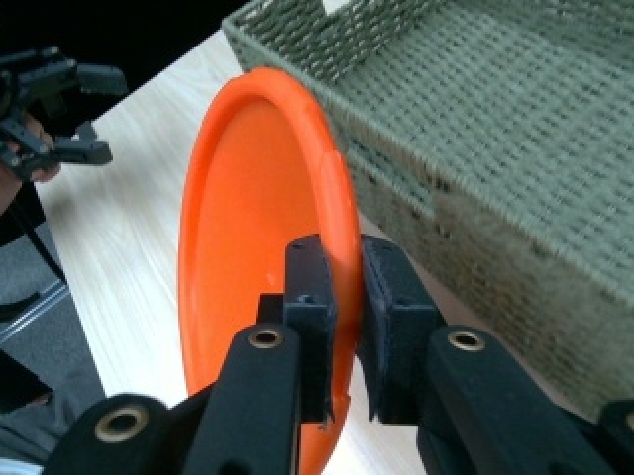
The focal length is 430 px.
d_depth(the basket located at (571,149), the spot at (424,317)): 9.7 in
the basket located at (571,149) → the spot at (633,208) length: 2.4 in
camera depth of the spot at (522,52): 15.0 in
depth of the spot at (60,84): 14.7 in
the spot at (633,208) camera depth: 11.2 in
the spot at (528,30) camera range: 15.4 in
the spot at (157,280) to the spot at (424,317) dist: 13.6 in
